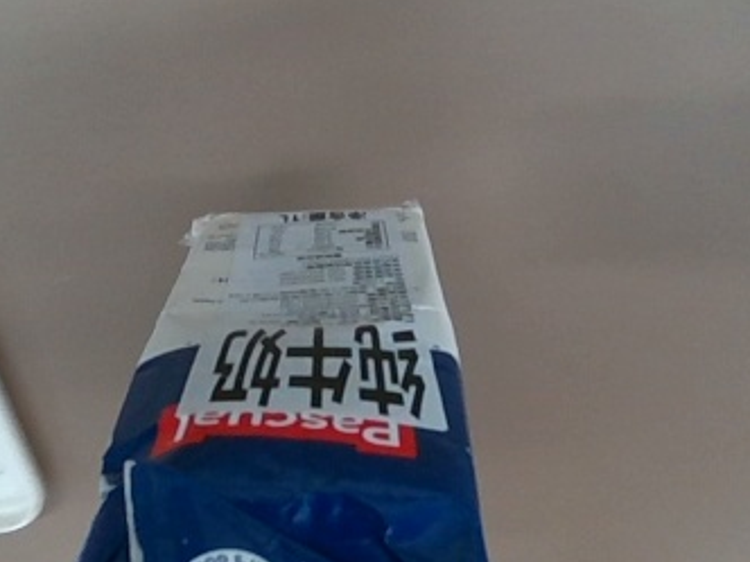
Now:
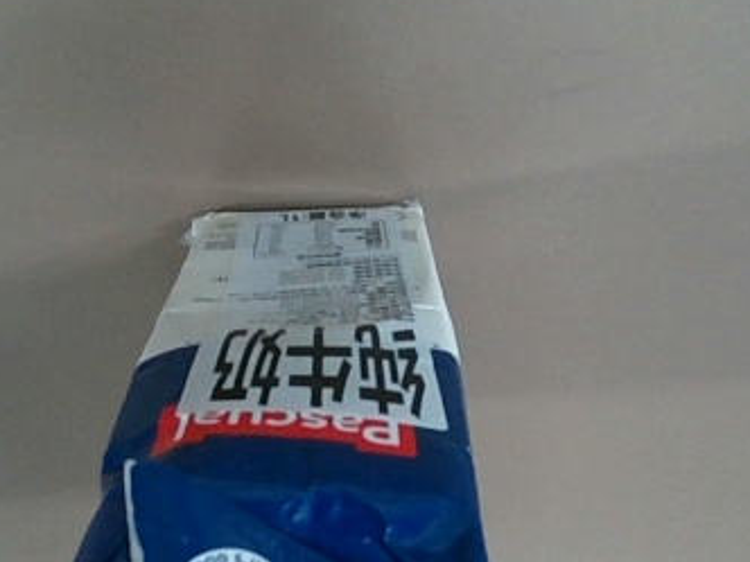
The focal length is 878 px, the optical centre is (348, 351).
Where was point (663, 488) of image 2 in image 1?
out of view
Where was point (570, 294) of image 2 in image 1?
out of view
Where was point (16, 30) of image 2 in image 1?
[632, 32]
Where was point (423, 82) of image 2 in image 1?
out of view
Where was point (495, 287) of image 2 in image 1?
out of view
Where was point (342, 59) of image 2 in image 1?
out of view
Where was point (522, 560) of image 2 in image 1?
out of view
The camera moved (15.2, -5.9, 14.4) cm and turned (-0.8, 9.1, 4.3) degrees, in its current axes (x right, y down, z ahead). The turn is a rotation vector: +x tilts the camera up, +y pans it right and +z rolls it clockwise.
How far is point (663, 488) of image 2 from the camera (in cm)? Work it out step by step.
In image 1: out of view, so can't triangulate
Estimated depth ≈ 34.9 cm
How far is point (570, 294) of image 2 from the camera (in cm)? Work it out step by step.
In image 1: out of view, so can't triangulate
Estimated depth ≈ 30.7 cm
